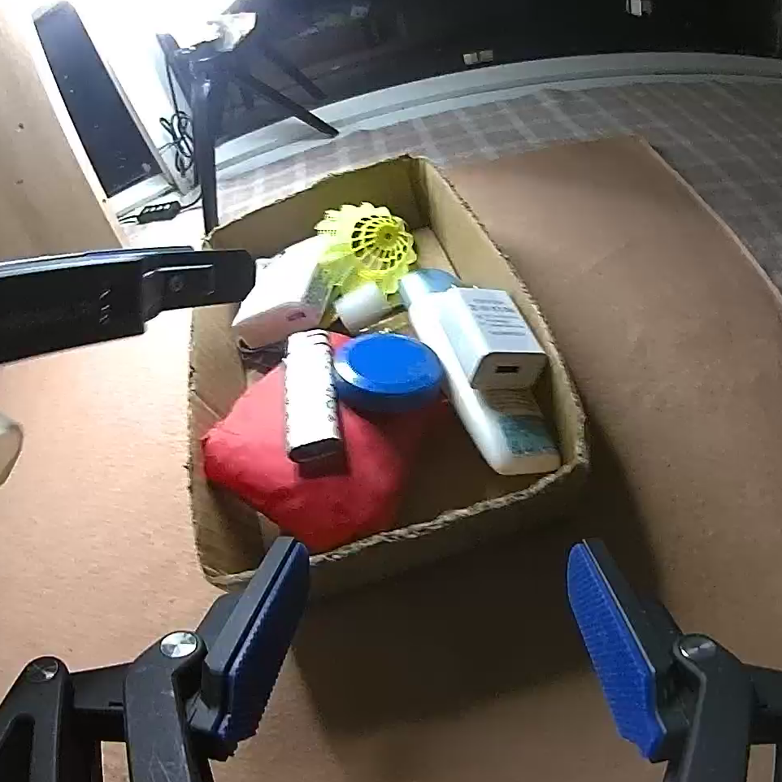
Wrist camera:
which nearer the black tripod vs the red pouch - The red pouch
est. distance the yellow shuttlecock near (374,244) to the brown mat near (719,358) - 8.6 inches
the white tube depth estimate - 8.5 inches
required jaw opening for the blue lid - 2.0 inches
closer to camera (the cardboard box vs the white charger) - The cardboard box
